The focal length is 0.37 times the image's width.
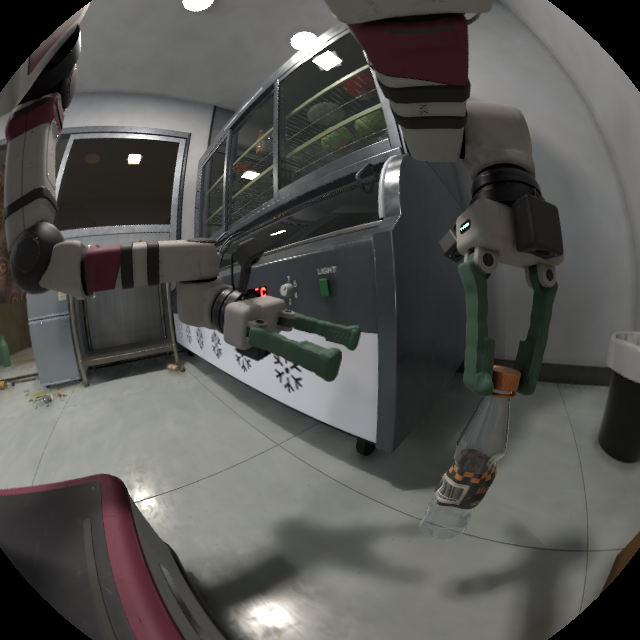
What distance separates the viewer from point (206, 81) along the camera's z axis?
1291 mm

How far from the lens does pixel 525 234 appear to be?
0.100m

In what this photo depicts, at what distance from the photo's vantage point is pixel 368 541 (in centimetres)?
28.3

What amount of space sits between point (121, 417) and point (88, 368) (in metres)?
1.176

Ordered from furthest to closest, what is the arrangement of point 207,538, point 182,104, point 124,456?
point 182,104, point 124,456, point 207,538

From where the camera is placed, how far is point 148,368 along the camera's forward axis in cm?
134.1

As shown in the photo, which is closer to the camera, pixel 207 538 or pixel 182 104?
pixel 207 538

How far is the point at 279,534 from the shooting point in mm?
309

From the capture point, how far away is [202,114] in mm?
1650

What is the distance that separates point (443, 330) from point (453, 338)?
0.147 metres

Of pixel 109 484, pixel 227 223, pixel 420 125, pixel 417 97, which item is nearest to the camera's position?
pixel 417 97

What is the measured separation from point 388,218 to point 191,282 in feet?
1.112

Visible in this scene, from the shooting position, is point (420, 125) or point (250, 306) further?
point (250, 306)

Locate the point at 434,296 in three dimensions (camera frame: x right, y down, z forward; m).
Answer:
(0.265, -0.054, 0.503)

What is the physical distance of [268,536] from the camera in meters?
0.302

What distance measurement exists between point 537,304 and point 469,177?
1.109m

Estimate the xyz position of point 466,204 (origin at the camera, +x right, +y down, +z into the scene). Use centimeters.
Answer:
(69.3, -54.6, 87.8)

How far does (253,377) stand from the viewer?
73.9cm

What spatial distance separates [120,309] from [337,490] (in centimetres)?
201.5

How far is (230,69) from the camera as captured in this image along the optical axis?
121.7cm

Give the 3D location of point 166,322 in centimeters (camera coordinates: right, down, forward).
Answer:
(-133.6, 2.2, 176.3)

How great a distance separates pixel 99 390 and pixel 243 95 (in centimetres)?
298.0

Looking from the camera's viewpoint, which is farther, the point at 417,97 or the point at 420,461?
the point at 420,461
